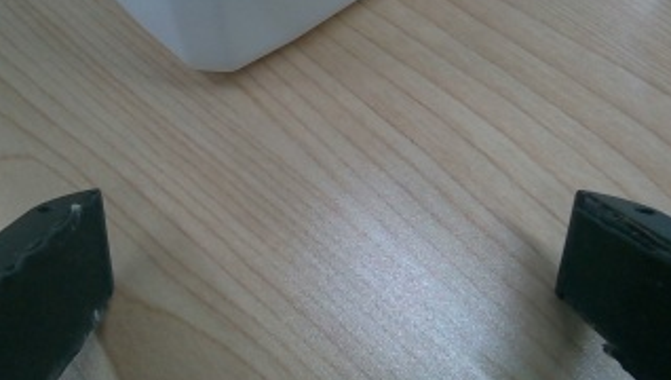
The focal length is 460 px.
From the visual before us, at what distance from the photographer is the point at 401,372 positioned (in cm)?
9.3

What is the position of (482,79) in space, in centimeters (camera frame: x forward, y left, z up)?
(12.5, -3.9, 3.0)

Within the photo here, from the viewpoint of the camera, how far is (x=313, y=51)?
0.12 m

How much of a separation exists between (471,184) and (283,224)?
0.04m

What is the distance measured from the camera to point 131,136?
0.361 ft

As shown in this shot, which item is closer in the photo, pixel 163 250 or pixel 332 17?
pixel 163 250

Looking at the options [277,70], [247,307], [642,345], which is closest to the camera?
[642,345]

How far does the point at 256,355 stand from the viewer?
0.09 metres

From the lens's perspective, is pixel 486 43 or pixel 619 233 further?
pixel 486 43

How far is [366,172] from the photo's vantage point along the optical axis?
4.37 inches

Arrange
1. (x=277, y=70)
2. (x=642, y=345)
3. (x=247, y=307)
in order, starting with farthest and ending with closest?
(x=277, y=70) > (x=247, y=307) > (x=642, y=345)

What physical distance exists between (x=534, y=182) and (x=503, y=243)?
0.73 inches

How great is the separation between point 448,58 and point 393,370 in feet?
0.27

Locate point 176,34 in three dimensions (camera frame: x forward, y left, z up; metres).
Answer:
(0.090, 0.033, 0.032)

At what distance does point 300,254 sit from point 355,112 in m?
0.04

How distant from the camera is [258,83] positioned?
12.0cm

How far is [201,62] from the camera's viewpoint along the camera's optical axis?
0.10 m

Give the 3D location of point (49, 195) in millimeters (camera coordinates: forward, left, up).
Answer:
(102, 67, -1)

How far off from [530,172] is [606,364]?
43 mm

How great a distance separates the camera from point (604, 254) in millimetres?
78

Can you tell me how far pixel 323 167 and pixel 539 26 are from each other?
78 millimetres

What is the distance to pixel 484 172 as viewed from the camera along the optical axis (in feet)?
0.37

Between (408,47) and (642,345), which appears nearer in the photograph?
(642,345)
